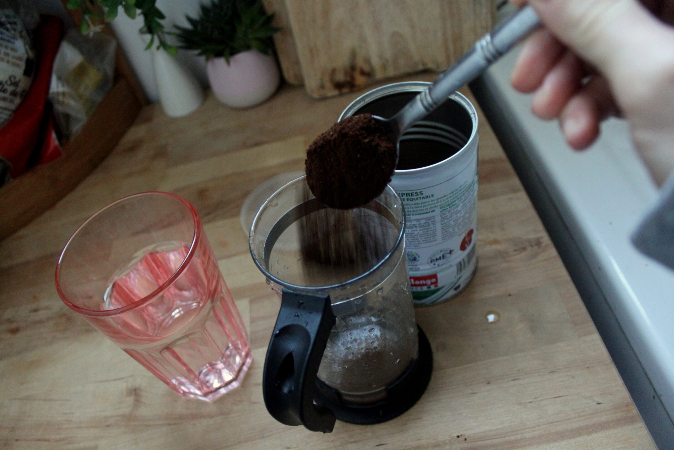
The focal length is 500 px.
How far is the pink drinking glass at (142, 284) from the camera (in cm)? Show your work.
Opposite edges: (79, 227), (250, 364)
True size ≈ 19.4 cm
Apparent size = √((250 - 79)² + (364 - 227)²) = 219 px
Distance from the camera = focal length × true size / apparent size = 500 × 19.4 / 219 = 44.3 cm
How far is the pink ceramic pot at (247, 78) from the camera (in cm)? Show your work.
Opposite edges: (208, 78), (279, 78)
True size ≈ 10.2 cm
Apparent size = 279 - 208 = 71 px
Distance from the camera = focal length × true size / apparent size = 500 × 10.2 / 71 = 71.8 cm
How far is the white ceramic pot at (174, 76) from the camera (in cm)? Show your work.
Opposite edges: (154, 45), (178, 116)
True size ≈ 11.2 cm
Apparent size = √((178 - 154)² + (116 - 45)²) = 75 px
Distance from the camera = focal length × true size / apparent size = 500 × 11.2 / 75 = 74.7 cm
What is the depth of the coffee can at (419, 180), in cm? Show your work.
Opposite edges: (375, 88), (458, 292)
True size ≈ 18.3 cm
Apparent size = √((458 - 375)² + (292 - 88)²) = 220 px
Distance from the camera = focal length × true size / apparent size = 500 × 18.3 / 220 = 41.6 cm
